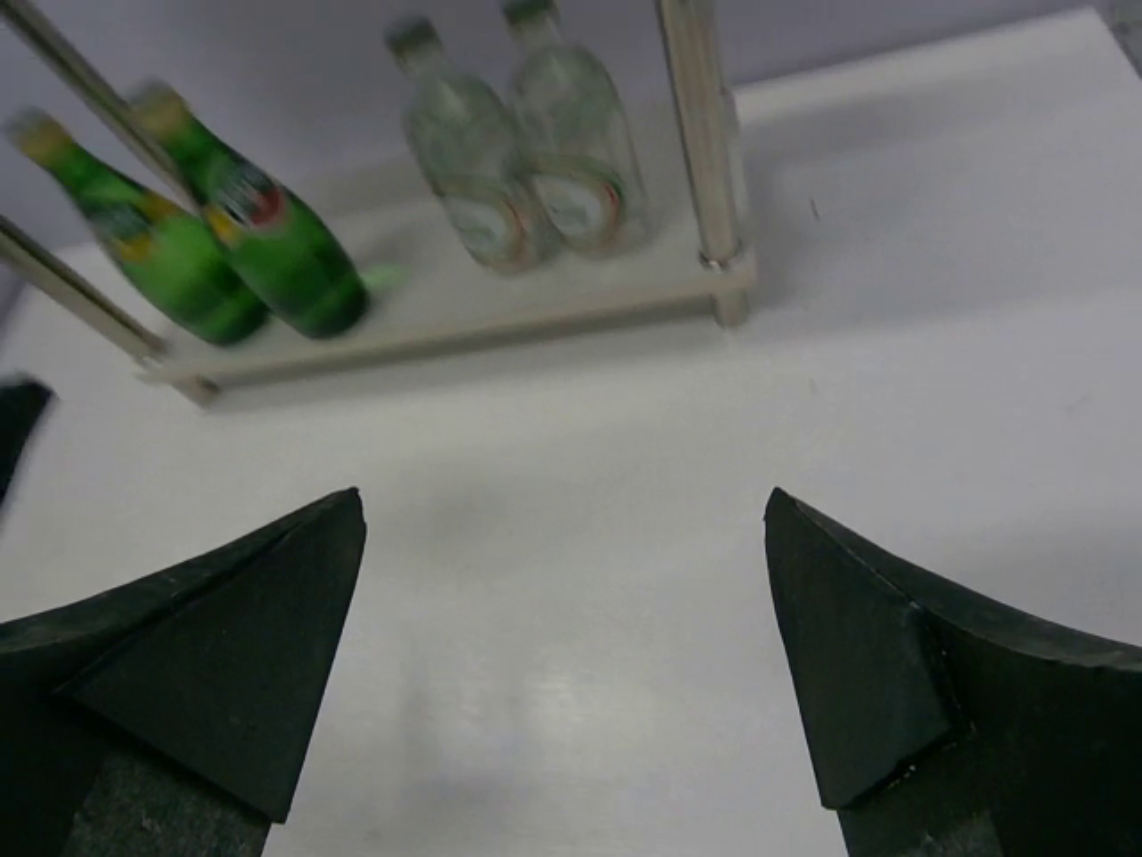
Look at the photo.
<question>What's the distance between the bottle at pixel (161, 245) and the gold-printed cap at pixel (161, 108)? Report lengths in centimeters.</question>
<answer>Estimated: 11.5 cm.</answer>
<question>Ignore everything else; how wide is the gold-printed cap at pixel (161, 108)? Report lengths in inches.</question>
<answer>The gold-printed cap at pixel (161, 108): about 1.0 in.</answer>
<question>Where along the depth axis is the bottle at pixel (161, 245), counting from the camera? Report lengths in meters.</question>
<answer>The depth is 0.464 m.</answer>
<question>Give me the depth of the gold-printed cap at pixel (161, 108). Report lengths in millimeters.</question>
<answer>That's 376 mm.</answer>
